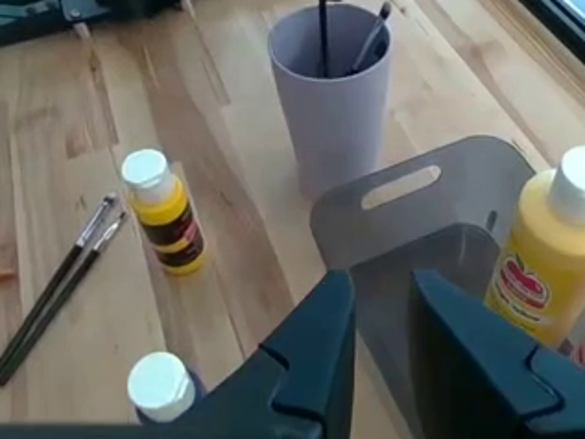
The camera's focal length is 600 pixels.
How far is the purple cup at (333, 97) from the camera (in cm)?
36.8
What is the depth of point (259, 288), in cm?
40.5
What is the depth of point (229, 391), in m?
0.062
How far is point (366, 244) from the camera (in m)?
0.398
